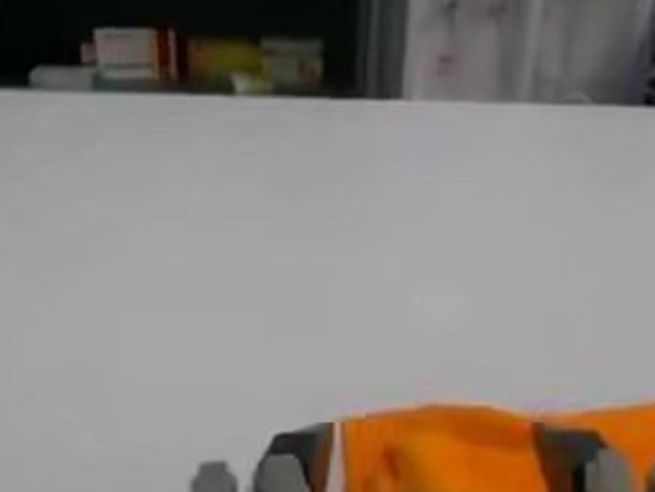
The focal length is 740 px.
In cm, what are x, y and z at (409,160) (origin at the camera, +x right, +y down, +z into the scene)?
(6.0, -6.1, 53.1)

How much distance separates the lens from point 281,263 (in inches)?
15.82

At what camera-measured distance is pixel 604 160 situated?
544 millimetres

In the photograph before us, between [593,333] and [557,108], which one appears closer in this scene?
[593,333]

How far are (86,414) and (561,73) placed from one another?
1940mm

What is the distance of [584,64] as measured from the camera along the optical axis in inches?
78.56

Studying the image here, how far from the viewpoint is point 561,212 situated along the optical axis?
0.464m

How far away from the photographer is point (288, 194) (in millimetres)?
476

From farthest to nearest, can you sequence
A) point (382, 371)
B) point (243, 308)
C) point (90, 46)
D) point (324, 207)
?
1. point (90, 46)
2. point (324, 207)
3. point (243, 308)
4. point (382, 371)

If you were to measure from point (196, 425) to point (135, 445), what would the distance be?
23 mm

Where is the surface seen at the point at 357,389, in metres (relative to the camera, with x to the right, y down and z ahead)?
(0.013, 0.061, 0.311)

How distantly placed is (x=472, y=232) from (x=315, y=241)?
3.74 inches

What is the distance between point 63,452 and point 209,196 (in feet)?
0.731

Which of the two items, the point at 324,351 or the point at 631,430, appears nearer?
the point at 631,430

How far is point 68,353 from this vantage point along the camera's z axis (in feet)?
1.083

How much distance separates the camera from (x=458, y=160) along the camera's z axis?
1.752ft

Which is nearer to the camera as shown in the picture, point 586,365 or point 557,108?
point 586,365

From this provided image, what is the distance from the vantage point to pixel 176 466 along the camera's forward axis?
0.894 feet

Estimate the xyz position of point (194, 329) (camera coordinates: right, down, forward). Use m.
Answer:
(-0.061, 0.038, 0.348)

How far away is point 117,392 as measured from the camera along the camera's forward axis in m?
0.309

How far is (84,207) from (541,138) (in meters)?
0.347

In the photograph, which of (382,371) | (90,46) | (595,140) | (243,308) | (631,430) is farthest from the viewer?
(90,46)

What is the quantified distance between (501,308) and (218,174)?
0.732 feet
